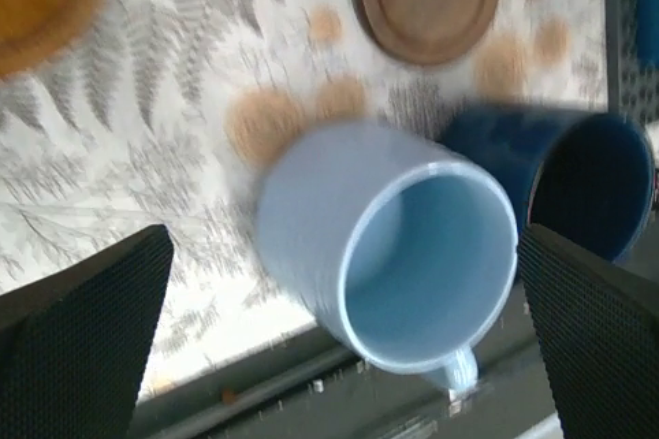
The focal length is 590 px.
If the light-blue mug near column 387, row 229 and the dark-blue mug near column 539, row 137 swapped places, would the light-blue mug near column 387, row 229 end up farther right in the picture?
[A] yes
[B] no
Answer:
[A] yes
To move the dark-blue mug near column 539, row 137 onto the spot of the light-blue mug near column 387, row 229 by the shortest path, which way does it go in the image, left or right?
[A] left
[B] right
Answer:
[A] left
